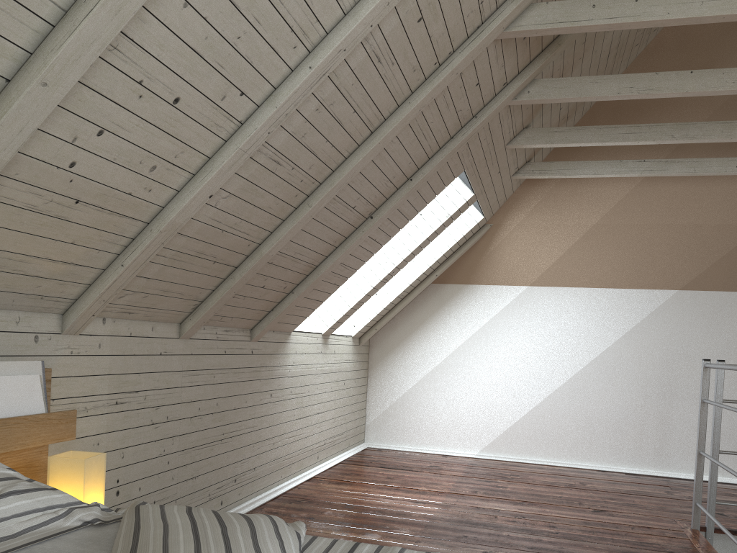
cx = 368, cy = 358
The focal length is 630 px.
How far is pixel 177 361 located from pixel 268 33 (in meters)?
1.29

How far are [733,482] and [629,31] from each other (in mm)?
2946

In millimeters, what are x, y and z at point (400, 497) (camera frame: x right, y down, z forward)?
(171, 740, 3387)

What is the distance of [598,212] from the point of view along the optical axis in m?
4.19

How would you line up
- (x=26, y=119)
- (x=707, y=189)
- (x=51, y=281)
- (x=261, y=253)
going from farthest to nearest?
(x=707, y=189), (x=261, y=253), (x=51, y=281), (x=26, y=119)

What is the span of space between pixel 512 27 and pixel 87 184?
148 centimetres

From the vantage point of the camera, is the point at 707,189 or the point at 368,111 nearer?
the point at 368,111

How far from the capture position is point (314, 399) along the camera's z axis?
150 inches

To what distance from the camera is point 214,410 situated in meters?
2.65

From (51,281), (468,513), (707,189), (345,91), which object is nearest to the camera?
(51,281)

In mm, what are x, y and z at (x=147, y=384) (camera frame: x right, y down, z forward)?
(-766, 88, 2190)

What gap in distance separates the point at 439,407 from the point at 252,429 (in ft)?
6.92

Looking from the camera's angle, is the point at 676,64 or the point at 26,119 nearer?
the point at 26,119

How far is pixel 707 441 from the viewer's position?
4.34m

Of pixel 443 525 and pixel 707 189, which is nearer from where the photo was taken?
pixel 443 525

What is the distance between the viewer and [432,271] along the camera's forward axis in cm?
454

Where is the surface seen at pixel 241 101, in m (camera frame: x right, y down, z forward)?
(-0.31, -0.63, 1.56)

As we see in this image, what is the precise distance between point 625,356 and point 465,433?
127 centimetres

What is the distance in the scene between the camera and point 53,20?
106 cm

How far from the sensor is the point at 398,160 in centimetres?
250

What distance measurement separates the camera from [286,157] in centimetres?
191

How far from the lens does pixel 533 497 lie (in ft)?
11.6

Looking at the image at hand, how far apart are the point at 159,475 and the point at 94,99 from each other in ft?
4.65
